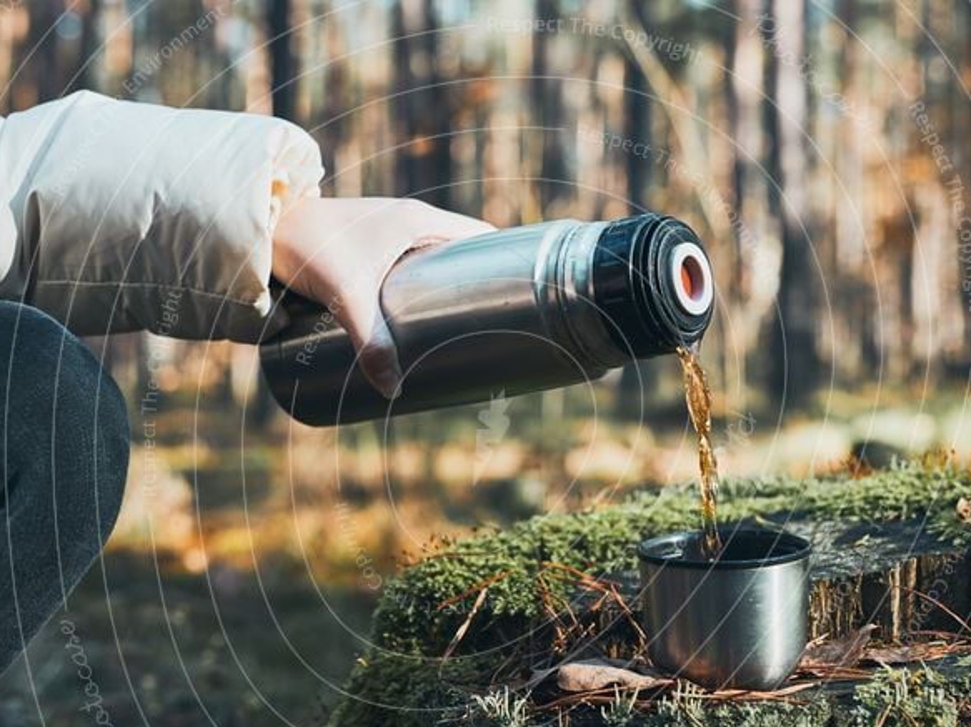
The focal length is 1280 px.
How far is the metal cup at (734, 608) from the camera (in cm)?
183.1
